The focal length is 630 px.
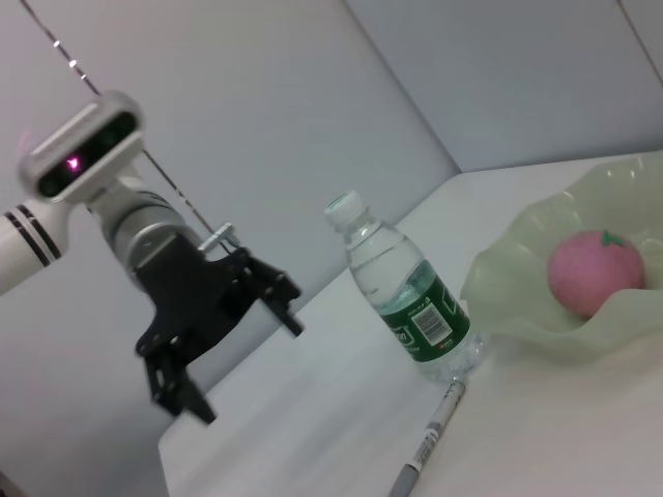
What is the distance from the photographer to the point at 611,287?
1.429ft

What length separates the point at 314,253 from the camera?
0.948m

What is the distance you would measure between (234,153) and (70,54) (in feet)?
0.789

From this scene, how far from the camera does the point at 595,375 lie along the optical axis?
0.423 meters

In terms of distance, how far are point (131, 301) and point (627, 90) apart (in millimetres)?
648

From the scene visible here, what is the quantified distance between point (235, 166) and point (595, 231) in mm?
553

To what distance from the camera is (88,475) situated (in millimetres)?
830

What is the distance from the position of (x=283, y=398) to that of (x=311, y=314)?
18.9cm

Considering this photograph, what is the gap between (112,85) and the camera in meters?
0.834

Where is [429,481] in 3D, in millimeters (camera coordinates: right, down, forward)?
(63, 161, 439)

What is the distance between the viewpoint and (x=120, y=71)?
0.837 metres

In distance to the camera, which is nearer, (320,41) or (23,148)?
(23,148)

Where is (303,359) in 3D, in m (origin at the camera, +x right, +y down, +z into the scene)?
(-0.043, 0.134, 0.764)

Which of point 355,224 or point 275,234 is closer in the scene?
point 355,224

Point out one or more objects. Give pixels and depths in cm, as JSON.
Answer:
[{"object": "pen", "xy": [430, 440], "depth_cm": 46.3}]

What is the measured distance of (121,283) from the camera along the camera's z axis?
0.841 m

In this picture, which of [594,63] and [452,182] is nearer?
[594,63]

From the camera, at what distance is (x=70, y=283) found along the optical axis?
0.817 meters
